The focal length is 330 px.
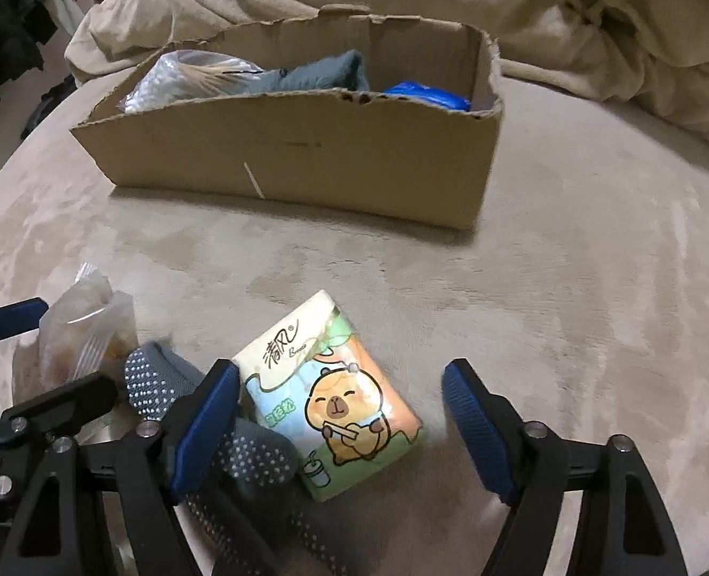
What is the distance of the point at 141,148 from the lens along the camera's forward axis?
5.74 inches

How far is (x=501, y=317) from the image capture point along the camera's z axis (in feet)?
0.439

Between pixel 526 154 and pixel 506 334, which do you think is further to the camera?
pixel 526 154

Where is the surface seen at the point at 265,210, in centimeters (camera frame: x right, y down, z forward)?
(-4.7, -4.1, 16.7)

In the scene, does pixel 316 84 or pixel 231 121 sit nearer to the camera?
pixel 231 121

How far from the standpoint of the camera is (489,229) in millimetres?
156

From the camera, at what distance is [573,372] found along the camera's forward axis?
4.68 inches

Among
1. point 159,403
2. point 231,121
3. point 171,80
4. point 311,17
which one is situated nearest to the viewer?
point 159,403

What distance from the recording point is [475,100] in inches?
6.63

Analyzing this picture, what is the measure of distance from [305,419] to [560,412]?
104 millimetres

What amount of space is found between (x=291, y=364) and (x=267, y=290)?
5.0 centimetres

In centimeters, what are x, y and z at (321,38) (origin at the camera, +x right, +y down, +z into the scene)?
(-2.1, -17.1, 17.7)

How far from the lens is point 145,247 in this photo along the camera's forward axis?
163 millimetres

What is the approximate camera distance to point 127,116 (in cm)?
12.3

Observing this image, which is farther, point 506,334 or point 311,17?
point 311,17

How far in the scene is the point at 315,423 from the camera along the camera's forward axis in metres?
0.098

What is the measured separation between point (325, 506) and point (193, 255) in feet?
0.443

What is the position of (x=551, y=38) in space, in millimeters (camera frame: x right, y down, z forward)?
(197, -241, 208)

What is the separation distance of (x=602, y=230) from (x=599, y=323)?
0.209ft

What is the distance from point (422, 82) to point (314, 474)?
0.229 metres

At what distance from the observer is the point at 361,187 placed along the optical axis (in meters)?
0.142

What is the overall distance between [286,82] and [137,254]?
0.135 m

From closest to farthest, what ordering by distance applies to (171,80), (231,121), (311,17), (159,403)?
(159,403), (231,121), (171,80), (311,17)
